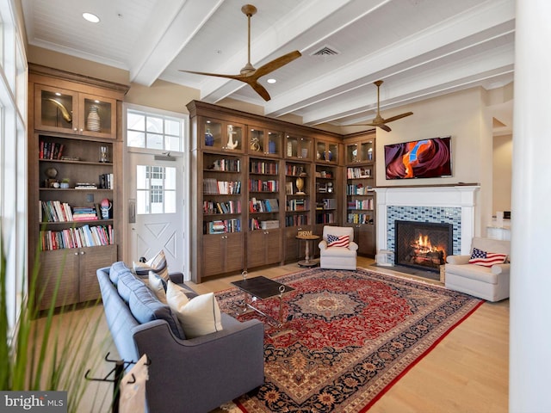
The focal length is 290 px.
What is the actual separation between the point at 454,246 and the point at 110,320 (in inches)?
208

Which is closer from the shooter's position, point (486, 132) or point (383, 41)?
point (383, 41)

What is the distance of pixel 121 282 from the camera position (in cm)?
231

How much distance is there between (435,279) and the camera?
4.97 meters

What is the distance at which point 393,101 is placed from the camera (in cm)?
504

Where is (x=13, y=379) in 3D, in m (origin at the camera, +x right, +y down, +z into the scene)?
(-0.56, 0.37, 0.62)

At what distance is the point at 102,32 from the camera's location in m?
3.41

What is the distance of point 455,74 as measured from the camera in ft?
13.6

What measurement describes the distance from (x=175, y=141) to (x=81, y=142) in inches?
54.5

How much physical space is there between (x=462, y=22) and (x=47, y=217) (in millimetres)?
5214

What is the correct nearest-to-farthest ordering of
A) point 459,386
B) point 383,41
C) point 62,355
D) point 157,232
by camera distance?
point 62,355 → point 459,386 → point 383,41 → point 157,232

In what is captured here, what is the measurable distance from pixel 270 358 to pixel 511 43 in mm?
4444

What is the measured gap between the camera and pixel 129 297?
2.09 m

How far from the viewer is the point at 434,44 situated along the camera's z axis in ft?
10.7

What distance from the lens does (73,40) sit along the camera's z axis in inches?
141

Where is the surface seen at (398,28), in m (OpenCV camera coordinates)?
(1.39, -2.02, 3.28)

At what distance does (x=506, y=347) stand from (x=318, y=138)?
4.98m

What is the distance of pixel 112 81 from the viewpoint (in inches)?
163

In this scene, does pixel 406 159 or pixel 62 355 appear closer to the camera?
pixel 62 355

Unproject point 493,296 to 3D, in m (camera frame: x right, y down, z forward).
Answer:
(2.91, 1.20, 3.86)

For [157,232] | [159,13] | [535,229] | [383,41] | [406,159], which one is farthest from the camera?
[406,159]

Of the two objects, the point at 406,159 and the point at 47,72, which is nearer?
the point at 47,72

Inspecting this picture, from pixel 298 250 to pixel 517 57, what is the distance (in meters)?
5.43
